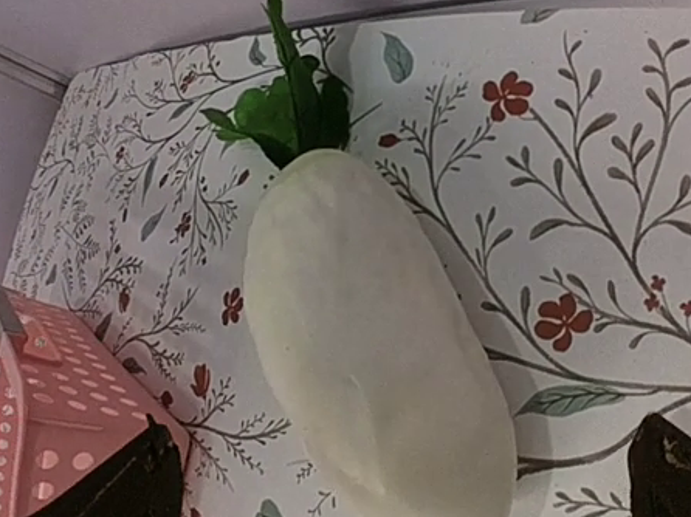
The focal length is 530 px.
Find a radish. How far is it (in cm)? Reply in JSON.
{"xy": [375, 367], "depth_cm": 11.3}
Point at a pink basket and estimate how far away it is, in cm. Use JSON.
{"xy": [45, 404], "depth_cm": 16.2}
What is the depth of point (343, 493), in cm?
11.1
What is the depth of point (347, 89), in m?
0.222
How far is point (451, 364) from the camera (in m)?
0.116
